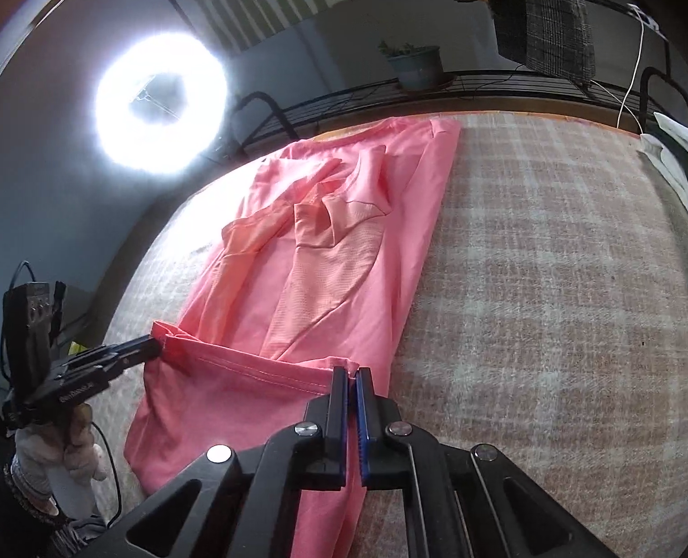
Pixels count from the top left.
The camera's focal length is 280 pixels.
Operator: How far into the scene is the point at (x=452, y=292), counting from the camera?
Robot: 16.8 centimeters from the camera.
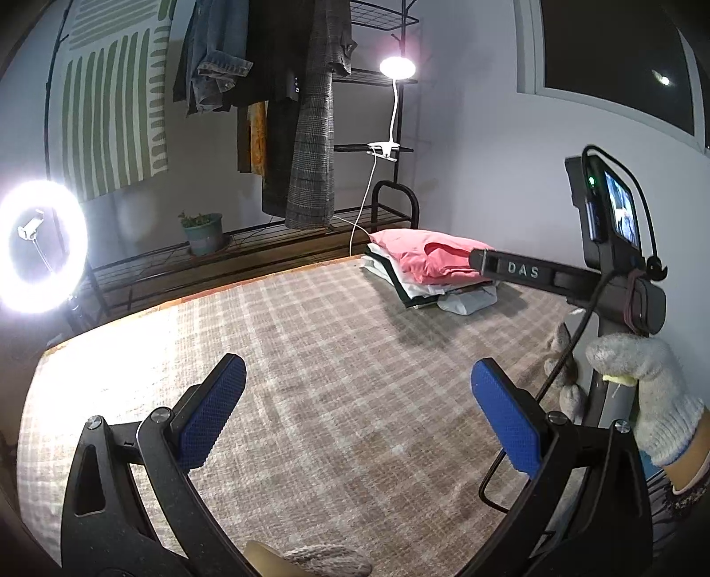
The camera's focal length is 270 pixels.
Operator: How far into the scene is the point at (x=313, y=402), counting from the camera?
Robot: 32.0 centimeters from the camera.
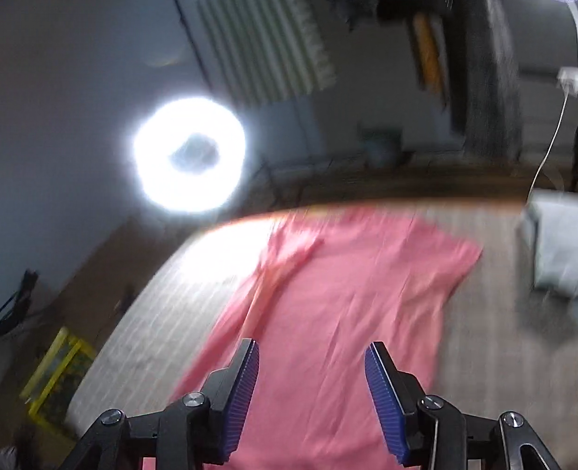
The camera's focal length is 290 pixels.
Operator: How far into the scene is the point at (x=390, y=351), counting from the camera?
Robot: 29.0 centimeters from the camera.
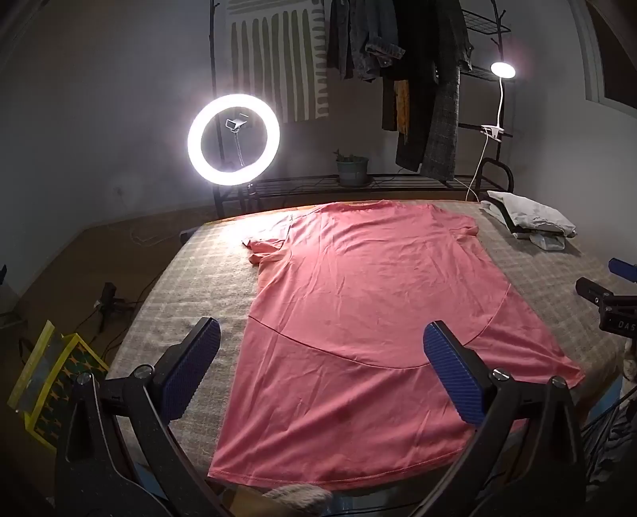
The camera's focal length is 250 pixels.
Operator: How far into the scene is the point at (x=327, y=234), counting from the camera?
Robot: 52.2 centimeters from the camera.
